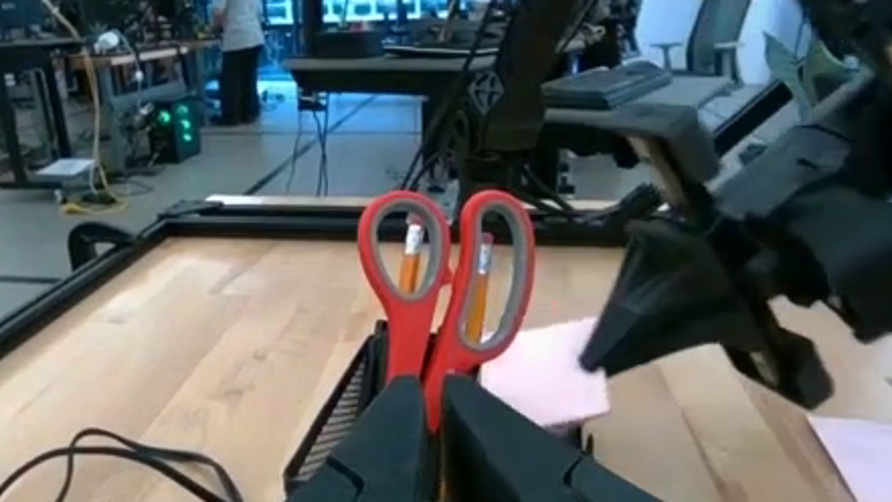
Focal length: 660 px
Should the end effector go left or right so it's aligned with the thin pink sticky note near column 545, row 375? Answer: Right.
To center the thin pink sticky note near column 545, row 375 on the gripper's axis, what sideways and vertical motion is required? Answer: Right by 8.1 cm, then down by 10.2 cm.
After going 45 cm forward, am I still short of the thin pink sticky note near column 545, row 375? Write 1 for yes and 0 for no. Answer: 0
